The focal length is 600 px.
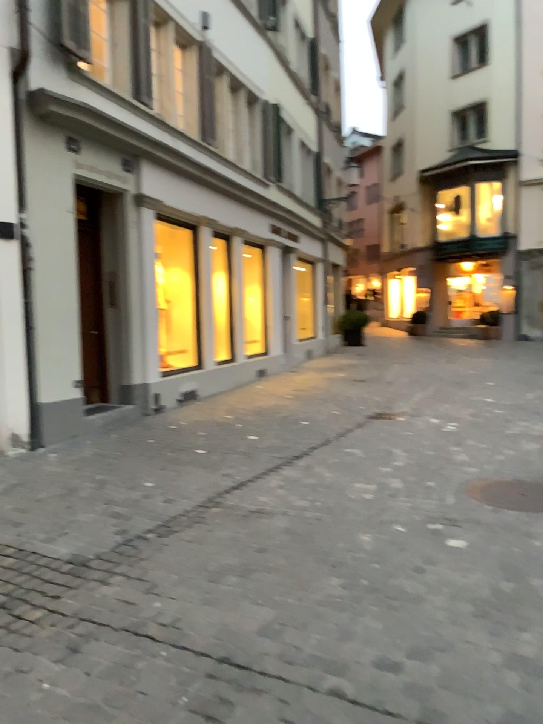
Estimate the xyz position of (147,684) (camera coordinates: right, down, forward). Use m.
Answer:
(-0.43, 1.15, 2.08)

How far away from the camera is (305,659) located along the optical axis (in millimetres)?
2207

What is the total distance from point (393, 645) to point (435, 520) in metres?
1.36

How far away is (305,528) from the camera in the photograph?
3.49m

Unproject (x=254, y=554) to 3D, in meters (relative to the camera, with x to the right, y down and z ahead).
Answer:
(-0.08, 1.06, 3.16)

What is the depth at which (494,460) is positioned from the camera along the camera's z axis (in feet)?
15.4

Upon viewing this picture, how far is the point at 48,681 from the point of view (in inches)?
83.5

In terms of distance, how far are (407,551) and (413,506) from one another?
0.71 meters

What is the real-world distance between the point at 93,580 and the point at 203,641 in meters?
0.86

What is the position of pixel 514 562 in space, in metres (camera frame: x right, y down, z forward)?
(1.21, 1.03, 2.96)

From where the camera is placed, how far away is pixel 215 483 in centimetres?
453

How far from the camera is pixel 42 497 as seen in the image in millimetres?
4258

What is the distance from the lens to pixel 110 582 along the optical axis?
291 centimetres

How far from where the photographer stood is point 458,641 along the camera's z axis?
2.28 metres

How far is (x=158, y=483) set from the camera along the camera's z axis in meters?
4.56
